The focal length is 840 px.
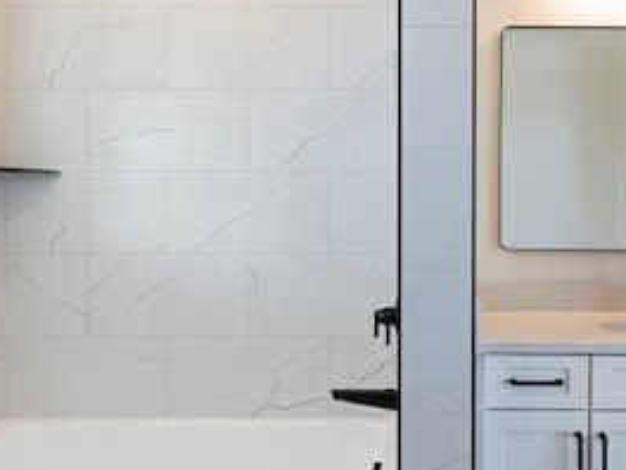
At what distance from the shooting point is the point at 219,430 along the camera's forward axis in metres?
2.91

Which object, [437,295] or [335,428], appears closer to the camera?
[437,295]

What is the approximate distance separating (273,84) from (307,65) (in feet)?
0.42

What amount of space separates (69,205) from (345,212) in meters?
0.92

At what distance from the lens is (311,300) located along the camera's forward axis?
9.42ft

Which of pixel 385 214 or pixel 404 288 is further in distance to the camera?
pixel 385 214

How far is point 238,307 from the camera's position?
291cm

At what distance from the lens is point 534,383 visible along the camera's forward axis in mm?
2199

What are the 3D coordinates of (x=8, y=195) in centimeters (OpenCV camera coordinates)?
(-100, -13, 300)

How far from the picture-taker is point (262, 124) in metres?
2.88

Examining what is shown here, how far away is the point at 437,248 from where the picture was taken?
1948 millimetres

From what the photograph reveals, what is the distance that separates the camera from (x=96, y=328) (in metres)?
2.98

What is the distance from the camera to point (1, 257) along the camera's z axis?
2.98 meters

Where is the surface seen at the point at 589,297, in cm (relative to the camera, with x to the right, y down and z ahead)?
(96, 22, 281)

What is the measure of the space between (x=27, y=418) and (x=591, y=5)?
2379mm

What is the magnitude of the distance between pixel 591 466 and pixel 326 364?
3.31 feet

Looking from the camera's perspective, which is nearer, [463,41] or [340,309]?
[463,41]

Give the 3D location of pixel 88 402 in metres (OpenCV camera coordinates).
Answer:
(-0.74, 0.56, 3.00)

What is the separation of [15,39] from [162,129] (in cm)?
57

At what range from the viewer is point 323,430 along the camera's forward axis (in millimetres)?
2860

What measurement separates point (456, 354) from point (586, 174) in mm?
1132
